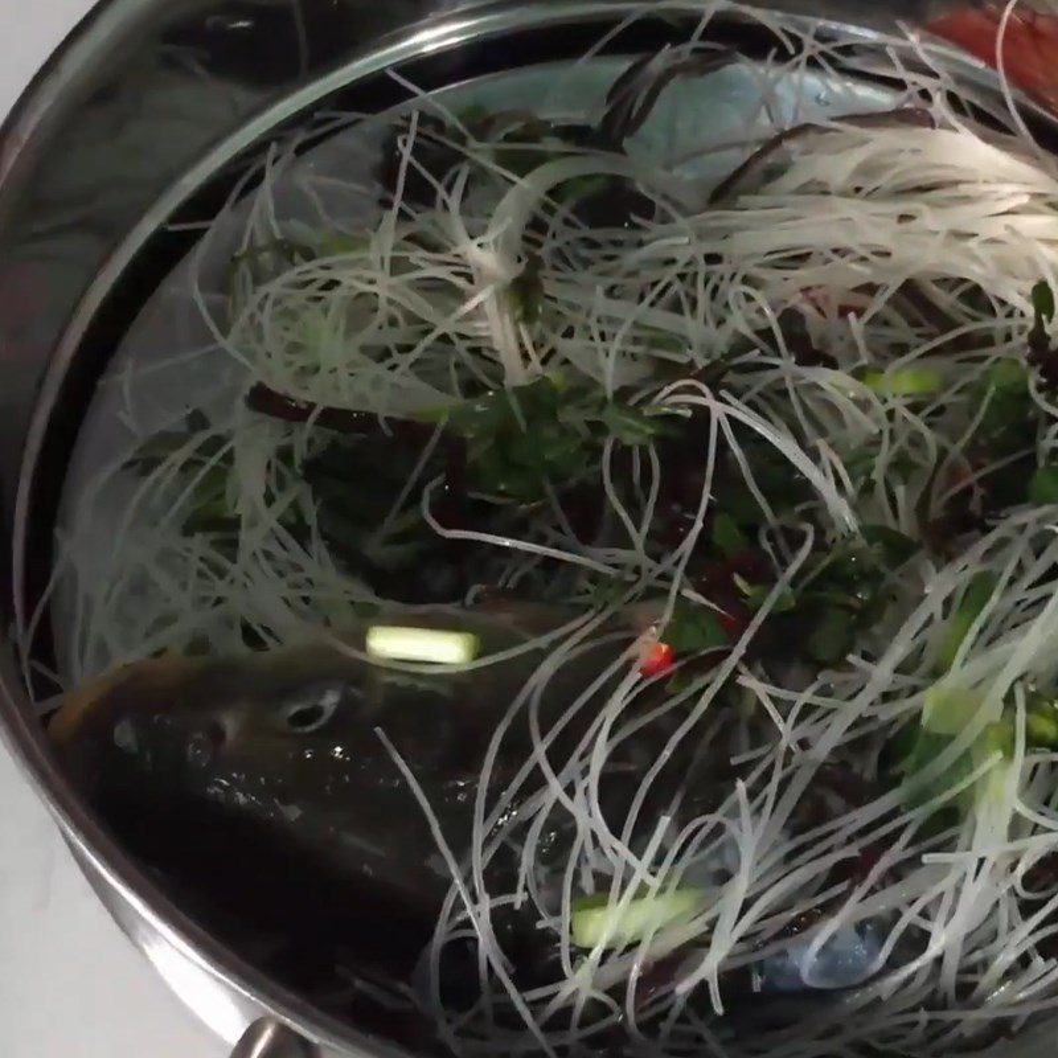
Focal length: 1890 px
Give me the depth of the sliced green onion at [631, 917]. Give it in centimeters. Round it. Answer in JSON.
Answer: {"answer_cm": 38}
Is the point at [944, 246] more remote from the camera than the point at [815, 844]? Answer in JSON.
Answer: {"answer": true}
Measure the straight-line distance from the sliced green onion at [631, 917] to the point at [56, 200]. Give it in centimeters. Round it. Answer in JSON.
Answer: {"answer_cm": 22}
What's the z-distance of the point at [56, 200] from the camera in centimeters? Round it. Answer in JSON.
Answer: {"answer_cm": 45}
